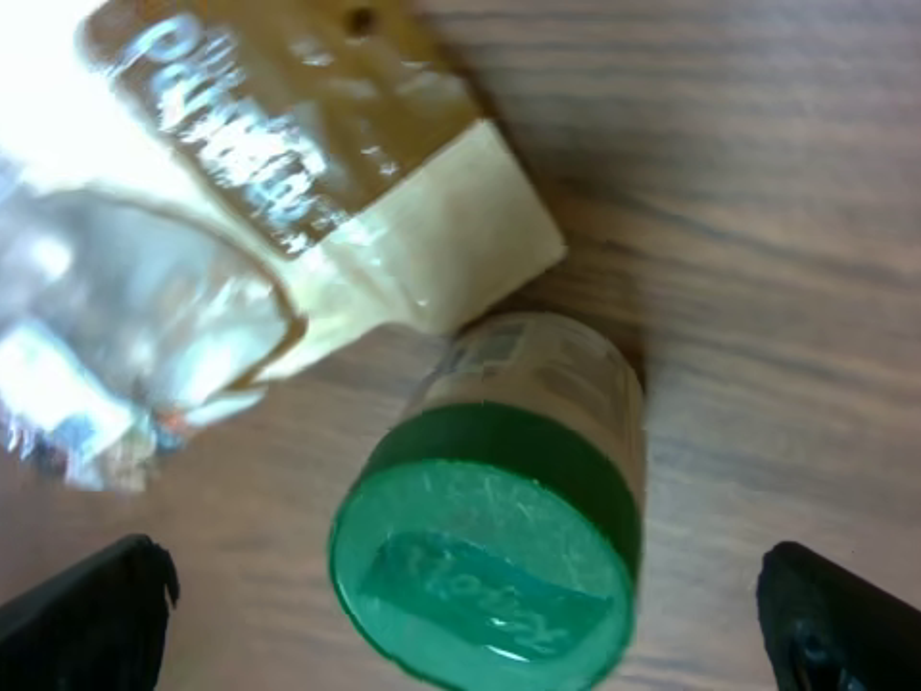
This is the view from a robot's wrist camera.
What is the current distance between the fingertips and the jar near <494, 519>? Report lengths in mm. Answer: about 23 millimeters
